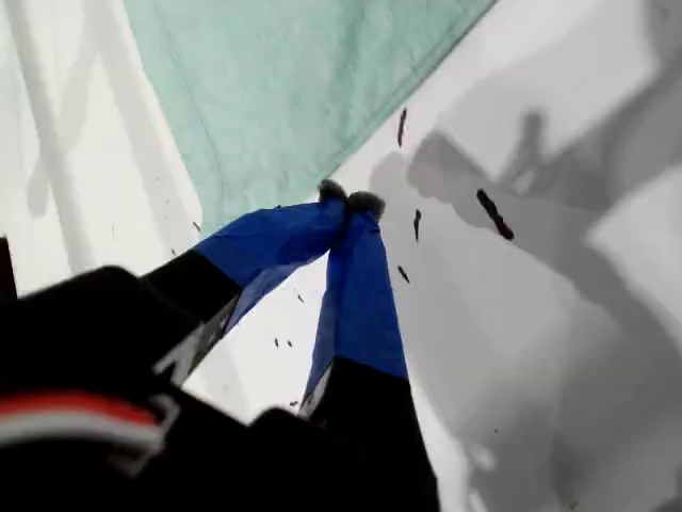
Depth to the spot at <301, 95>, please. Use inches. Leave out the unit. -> 8.1
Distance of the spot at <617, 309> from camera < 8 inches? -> Yep
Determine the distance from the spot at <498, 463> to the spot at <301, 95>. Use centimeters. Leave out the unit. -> 15.3
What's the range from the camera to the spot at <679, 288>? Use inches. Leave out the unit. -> 5.2
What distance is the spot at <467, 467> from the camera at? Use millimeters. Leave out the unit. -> 187
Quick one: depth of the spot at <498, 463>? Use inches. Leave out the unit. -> 7.0
